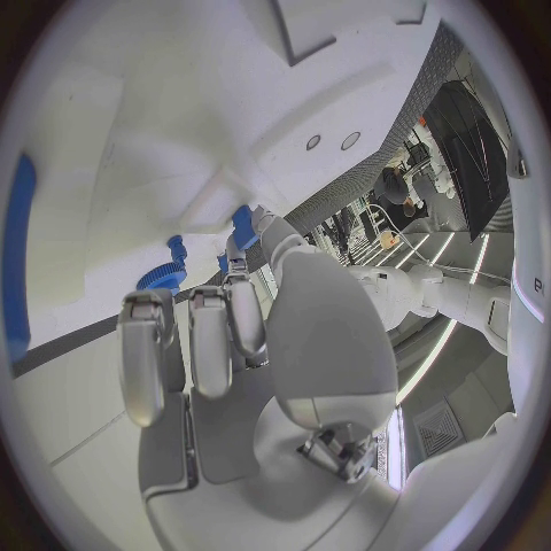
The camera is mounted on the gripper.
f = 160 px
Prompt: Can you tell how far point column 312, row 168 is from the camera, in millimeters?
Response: 137 mm.

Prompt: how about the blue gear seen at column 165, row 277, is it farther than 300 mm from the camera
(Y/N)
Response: N.

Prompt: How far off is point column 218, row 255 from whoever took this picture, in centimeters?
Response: 22.5 cm.

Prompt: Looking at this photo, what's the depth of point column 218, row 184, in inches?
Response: 3.7 in.

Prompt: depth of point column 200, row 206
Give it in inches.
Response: 4.1 in.

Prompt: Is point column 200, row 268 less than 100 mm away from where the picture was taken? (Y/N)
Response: N.

